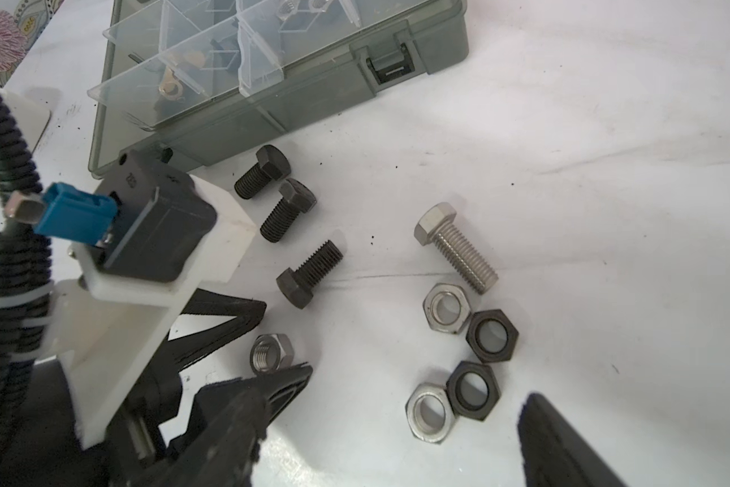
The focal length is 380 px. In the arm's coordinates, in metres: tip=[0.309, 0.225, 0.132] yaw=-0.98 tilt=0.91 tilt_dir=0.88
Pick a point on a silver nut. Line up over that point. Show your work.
Silver nut: pixel (427, 429)
Spot straight below the gripper: (454, 390)
Offset right in the image ~ -0.015 m
Offset up in the image ~ -0.017 m
Image right, in the arm's axes = (cos(yaw), sin(yaw)) = (cos(-0.98), sin(-0.98)) = (0.557, -0.830)
Image up, in the arm's axes = (-sin(yaw), cos(yaw)) = (0.830, 0.557)
Move = offset right * image right + offset up * image up = -0.015 * (0.557, -0.830) + (-0.017) * (0.830, 0.557) = (-0.022, 0.003) m
Target = tip + move = (0.309, 0.225) + (-0.022, 0.003) = (0.287, 0.228) m
Length of the move = sqrt((-0.022)**2 + 0.003**2) = 0.022 m
Lined up before the move (within 0.02 m)? 0.022 >= 0.02, so no
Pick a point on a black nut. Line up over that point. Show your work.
Black nut: pixel (484, 318)
Spot straight below the gripper: (454, 390)
Offset right in the image ~ 0.018 m
Offset up in the image ~ 0.031 m
Image right, in the arm's axes = (cos(yaw), sin(yaw)) = (cos(-0.98), sin(-0.98)) = (0.557, -0.830)
Image up, in the arm's axes = (-sin(yaw), cos(yaw)) = (0.830, 0.557)
Move = offset right * image right + offset up * image up = 0.018 * (0.557, -0.830) + 0.031 * (0.830, 0.557) = (0.036, 0.002) m
Target = tip + move = (0.309, 0.225) + (0.036, 0.002) = (0.345, 0.227) m
Length of the move = sqrt(0.036**2 + 0.002**2) = 0.036 m
Lined up before the move (within 0.02 m)? 0.036 >= 0.02, so no
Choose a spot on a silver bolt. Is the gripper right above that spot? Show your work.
Silver bolt: pixel (435, 228)
Spot straight below the gripper: (454, 390)
Offset right in the image ~ -0.003 m
Offset up in the image ~ 0.076 m
Image right, in the arm's axes = (cos(yaw), sin(yaw)) = (cos(-0.98), sin(-0.98)) = (0.557, -0.830)
Image up, in the arm's axes = (-sin(yaw), cos(yaw)) = (0.830, 0.557)
Move = offset right * image right + offset up * image up = -0.003 * (0.557, -0.830) + 0.076 * (0.830, 0.557) = (0.061, 0.045) m
Target = tip + move = (0.309, 0.225) + (0.061, 0.045) = (0.370, 0.270) m
Length of the move = sqrt(0.061**2 + 0.045**2) = 0.076 m
Lined up (within 0.02 m)? 0.076 >= 0.02, so no
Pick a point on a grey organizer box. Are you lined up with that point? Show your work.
Grey organizer box: pixel (284, 5)
Spot straight below the gripper: (454, 390)
Offset right in the image ~ -0.094 m
Offset up in the image ~ 0.229 m
Image right, in the arm's axes = (cos(yaw), sin(yaw)) = (cos(-0.98), sin(-0.98)) = (0.557, -0.830)
Image up, in the arm's axes = (-sin(yaw), cos(yaw)) = (0.830, 0.557)
Move = offset right * image right + offset up * image up = -0.094 * (0.557, -0.830) + 0.229 * (0.830, 0.557) = (0.138, 0.206) m
Target = tip + move = (0.309, 0.225) + (0.138, 0.206) = (0.447, 0.431) m
Length of the move = sqrt(0.138**2 + 0.206**2) = 0.248 m
Lined up (within 0.02 m)? 0.248 >= 0.02, so no
